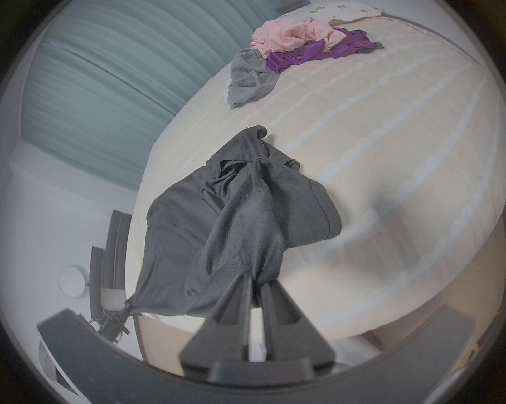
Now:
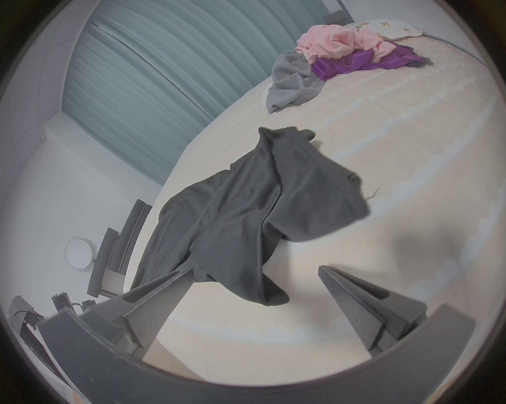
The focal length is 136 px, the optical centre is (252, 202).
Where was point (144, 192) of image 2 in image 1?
[117, 201]
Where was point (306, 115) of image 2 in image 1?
[263, 111]
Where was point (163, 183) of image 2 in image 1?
[136, 187]
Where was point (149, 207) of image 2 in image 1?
[128, 215]
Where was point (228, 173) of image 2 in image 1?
[206, 169]
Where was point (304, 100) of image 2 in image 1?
[261, 95]
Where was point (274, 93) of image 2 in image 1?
[234, 90]
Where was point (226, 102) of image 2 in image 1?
[186, 94]
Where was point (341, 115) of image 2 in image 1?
[292, 111]
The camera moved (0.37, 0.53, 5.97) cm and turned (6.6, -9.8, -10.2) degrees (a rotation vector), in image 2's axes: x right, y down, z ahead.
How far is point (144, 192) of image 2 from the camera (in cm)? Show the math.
Same point in image 1: (117, 201)
Lens distortion: too large to triangulate
Depth ≈ 195.9 cm
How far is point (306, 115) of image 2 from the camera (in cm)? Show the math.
Same point in image 1: (263, 111)
Lens distortion: too large to triangulate
Depth ≈ 22.2 cm
